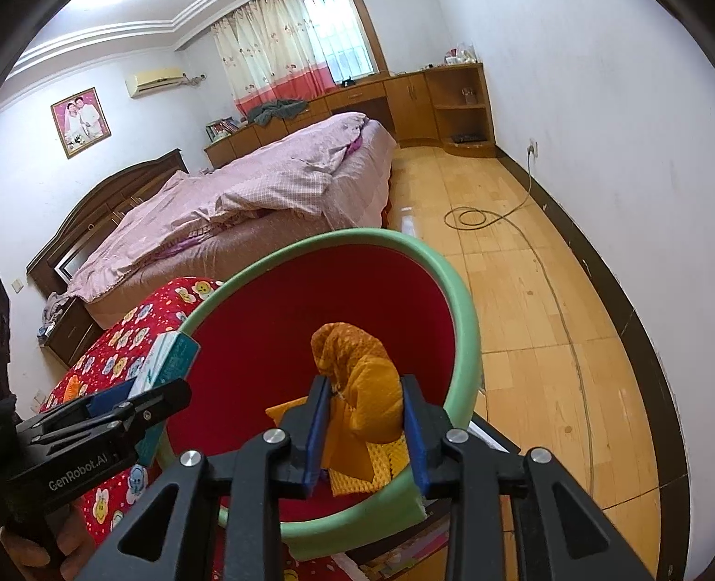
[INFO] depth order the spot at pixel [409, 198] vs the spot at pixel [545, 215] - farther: spot at pixel [409, 198]
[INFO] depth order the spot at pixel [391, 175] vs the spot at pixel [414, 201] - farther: spot at pixel [391, 175]
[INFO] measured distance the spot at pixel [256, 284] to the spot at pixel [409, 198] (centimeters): 158.2
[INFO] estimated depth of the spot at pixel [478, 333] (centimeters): 14.0
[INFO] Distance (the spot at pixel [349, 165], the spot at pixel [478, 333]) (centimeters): 97.7
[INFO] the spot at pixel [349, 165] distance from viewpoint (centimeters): 98.3
